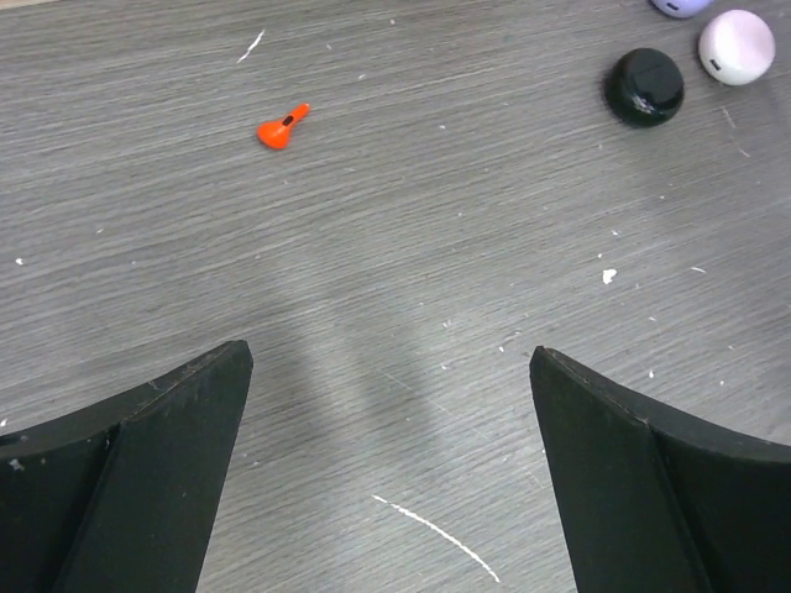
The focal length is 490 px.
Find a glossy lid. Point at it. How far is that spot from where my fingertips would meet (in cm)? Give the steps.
Where the fingertips would meet: pixel (388, 354), depth: about 14.9 cm
Glossy lid: pixel (644, 87), depth: about 29.0 cm
Ahead = object depth - fingertip depth = 29.0 - 14.9 = 14.1 cm
Right of the fingertips: about 15.3 cm
Down from the fingertips: about -14.5 cm
Straight-line distance = sqrt(ahead^2 + right^2 + down^2) = sqrt(14.1^2 + 15.3^2 + (-14.5)^2) = 25.4 cm
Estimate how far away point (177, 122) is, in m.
0.247
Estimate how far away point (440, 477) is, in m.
0.247
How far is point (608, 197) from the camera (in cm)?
29.5
